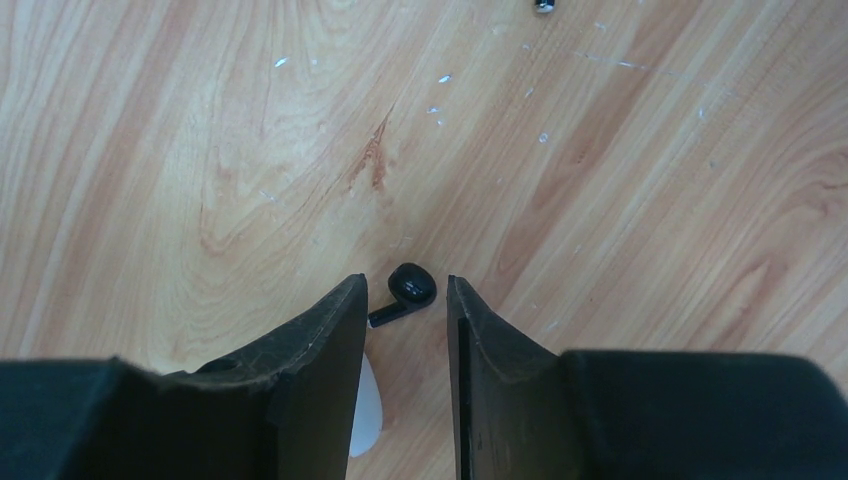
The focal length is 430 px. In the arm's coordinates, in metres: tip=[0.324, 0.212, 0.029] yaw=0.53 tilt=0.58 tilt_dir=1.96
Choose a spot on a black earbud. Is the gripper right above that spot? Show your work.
Black earbud: at (411, 284)
Spot straight below the gripper: (401, 279)
Gap right in the image ≈ 0.003 m
Gap up in the image ≈ -0.002 m
Image right, in the arm's axes = (cos(yaw), sin(yaw)) = (cos(0.53), sin(0.53)) = (0.863, 0.506)
Image up, in the arm's axes = (-sin(yaw), cos(yaw)) = (-0.506, 0.863)
Move = gap right * image right + gap up * image up = 0.003 * (0.863, 0.506) + (-0.002) * (-0.506, 0.863) = (0.004, 0.000) m
New position = tip + move = (0.324, 0.212) + (0.004, 0.000) = (0.328, 0.212) m
Distance to move = sqrt(0.004^2 + 0.000^2) = 0.004 m
Lined up (within 0.02 m)? 0.004 < 0.02, so yes
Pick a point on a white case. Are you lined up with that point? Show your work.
White case: at (366, 420)
Spot straight below the gripper: (401, 279)
Gap right in the image ≈ -0.015 m
Gap up in the image ≈ -0.051 m
Image right, in the arm's axes = (cos(yaw), sin(yaw)) = (cos(0.53), sin(0.53)) = (0.863, 0.506)
Image up, in the arm's axes = (-sin(yaw), cos(yaw)) = (-0.506, 0.863)
Move = gap right * image right + gap up * image up = -0.015 * (0.863, 0.506) + (-0.051) * (-0.506, 0.863) = (0.013, -0.052) m
New position = tip + move = (0.324, 0.212) + (0.013, -0.052) = (0.337, 0.160) m
Distance to move = sqrt(0.013^2 + (-0.052)^2) = 0.054 m
Lined up (within 0.02 m)? 0.054 >= 0.02, so no
